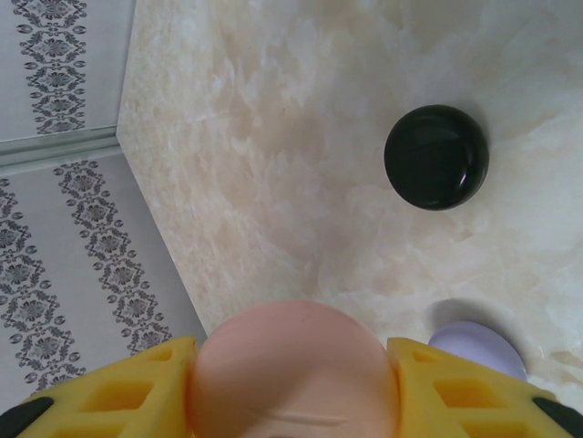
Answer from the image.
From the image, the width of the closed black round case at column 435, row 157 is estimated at 2 inches.
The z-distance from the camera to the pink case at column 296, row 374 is 3 inches.
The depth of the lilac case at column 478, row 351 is 7 inches.
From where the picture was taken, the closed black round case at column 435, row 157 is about 6 inches away.
